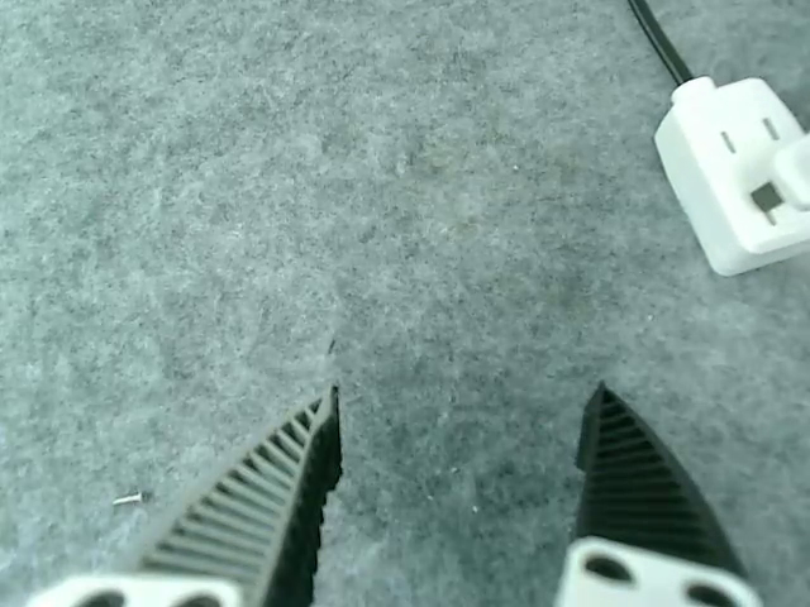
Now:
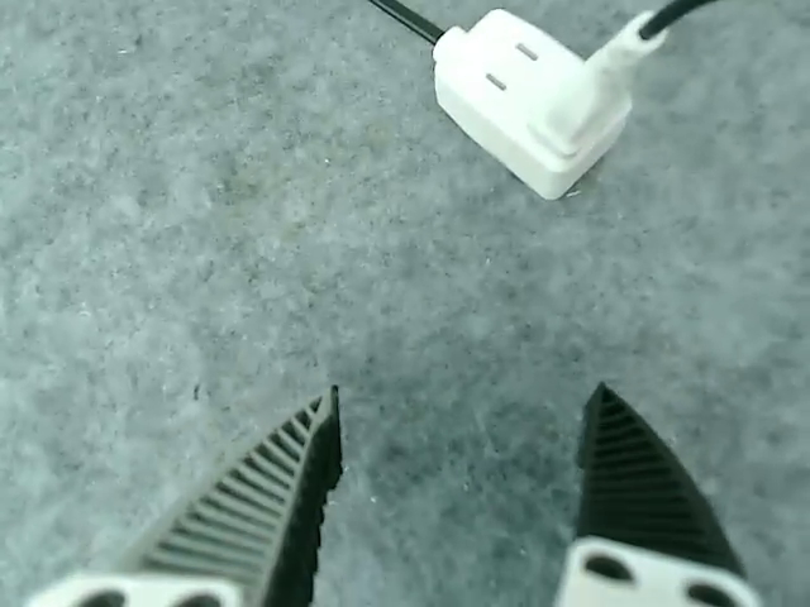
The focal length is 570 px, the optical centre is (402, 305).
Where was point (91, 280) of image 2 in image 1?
[252, 204]
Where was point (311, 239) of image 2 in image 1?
[478, 237]
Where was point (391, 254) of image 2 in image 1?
[554, 279]
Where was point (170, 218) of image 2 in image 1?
[346, 171]
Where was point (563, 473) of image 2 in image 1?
hidden
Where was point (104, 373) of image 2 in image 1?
[238, 297]
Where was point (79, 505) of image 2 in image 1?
[179, 413]
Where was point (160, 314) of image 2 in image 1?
[309, 258]
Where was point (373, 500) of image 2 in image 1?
[473, 509]
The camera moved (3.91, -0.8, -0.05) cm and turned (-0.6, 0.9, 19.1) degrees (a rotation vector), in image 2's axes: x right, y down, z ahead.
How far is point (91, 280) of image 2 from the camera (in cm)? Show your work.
Match in image 1: (252, 204)
Lens distortion: small
Without the rotation = (252, 204) rotated by (0.6, -0.9, -19.1) degrees = (216, 254)
Shift in x = 216 - 91 = 125 px
Pixels from centre = 216 - 402 = -186 px
Depth = (focal length * move right - pixels from centre * move ahead) / shift = (570 * 3.91 - (-186) * (-0.05)) / 125 = (2228.7 - 9.3) / 125 = 2219.4 / 125 = 17.8 cm
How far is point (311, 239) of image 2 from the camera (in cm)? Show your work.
Match in image 1: (478, 237)
Lens distortion: small
Without the rotation = (478, 237) rotated by (0.6, -0.9, -19.1) degrees = (442, 212)
Shift in x = 442 - 311 = 131 px
Pixels from centre = 442 - 402 = 40 px
Depth = (focal length * move right - pixels from centre * move ahead) / shift = (570 * 3.91 - 40 * (-0.05)) / 131 = (2228.7 - (-2)) / 131 = 2230.7 / 131 = 17.0 cm
